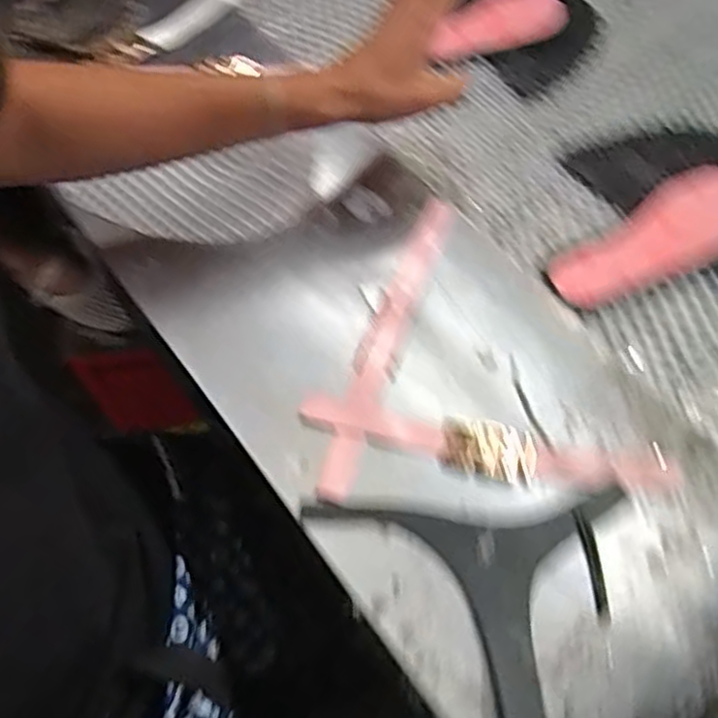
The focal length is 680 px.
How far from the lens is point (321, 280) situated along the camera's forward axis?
1.713 ft

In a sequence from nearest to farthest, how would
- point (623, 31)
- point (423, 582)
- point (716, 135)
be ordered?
point (423, 582) < point (716, 135) < point (623, 31)

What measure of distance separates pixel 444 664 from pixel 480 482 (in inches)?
4.37

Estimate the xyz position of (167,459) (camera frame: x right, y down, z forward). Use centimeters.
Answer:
(-15.8, 8.3, 57.1)

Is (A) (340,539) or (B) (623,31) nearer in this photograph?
(A) (340,539)

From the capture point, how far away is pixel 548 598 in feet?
1.343

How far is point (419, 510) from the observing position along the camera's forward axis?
435 millimetres

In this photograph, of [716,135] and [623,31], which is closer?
[716,135]

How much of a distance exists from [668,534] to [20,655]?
0.372 metres

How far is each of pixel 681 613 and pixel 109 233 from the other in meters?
0.485

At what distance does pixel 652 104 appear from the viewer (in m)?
0.656

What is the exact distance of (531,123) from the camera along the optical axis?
0.633 meters

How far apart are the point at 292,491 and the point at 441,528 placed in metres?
0.098

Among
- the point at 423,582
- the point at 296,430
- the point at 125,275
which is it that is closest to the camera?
the point at 423,582

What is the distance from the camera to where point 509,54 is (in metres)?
0.670

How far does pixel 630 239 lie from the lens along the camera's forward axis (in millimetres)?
565

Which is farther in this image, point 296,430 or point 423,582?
point 296,430

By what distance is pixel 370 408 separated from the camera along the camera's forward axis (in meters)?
0.472

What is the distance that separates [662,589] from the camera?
1.369 feet

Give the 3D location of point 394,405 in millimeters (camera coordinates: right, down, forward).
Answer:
(25, 32, 473)

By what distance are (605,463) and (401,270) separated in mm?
204

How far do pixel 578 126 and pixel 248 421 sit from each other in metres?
0.424

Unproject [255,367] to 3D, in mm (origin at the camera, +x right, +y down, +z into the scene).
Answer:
(-74, 6, 487)
